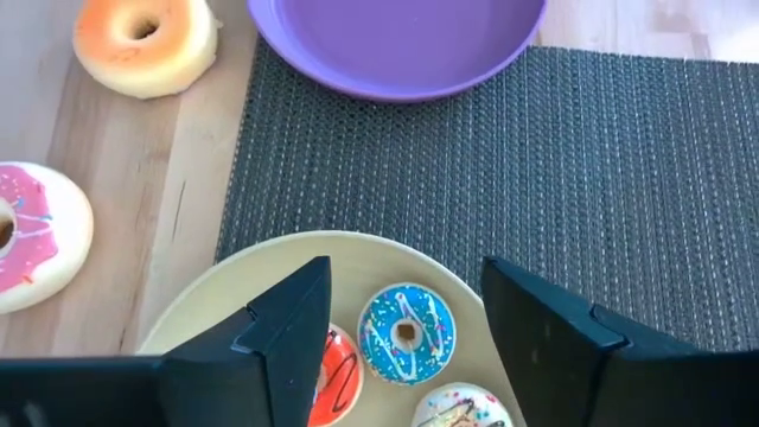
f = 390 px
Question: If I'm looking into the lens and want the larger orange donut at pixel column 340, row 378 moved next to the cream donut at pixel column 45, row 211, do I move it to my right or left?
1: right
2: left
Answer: 1

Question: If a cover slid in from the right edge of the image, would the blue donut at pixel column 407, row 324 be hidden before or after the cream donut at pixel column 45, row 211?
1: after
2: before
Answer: 2

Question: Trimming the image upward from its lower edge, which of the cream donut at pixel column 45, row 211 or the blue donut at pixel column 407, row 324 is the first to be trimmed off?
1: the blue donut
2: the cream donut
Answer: 1

